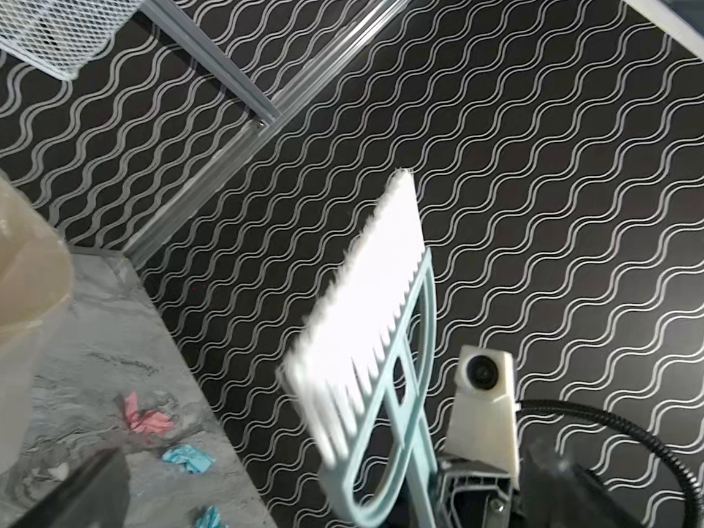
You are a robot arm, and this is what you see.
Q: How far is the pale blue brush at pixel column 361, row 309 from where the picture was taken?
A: 0.129 meters.
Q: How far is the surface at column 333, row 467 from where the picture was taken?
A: 0.115 meters.
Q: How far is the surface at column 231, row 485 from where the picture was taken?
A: 0.662 meters.
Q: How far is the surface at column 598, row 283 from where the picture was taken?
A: 0.646 meters.
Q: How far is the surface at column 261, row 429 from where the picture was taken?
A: 0.772 meters.
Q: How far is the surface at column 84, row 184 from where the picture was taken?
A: 0.628 meters.
